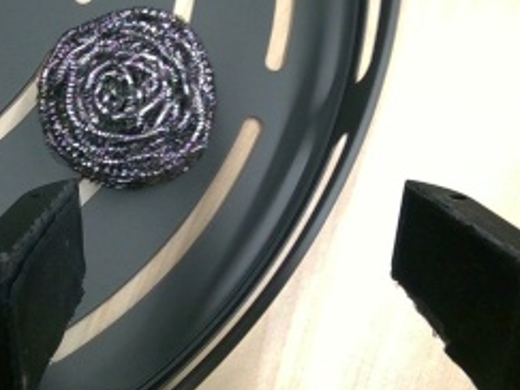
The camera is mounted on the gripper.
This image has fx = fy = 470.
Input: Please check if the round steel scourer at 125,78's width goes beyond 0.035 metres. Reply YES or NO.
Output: YES.
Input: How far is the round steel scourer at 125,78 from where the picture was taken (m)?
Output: 0.140
